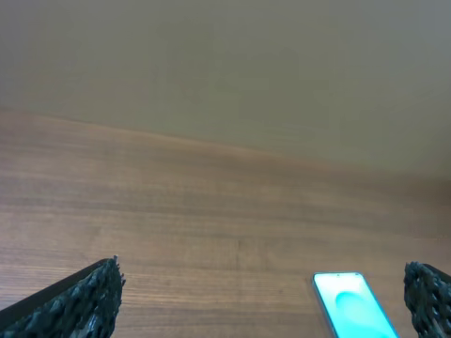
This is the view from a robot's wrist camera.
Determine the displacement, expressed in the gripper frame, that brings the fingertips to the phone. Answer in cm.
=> right: 9, down: 21 and forward: 16
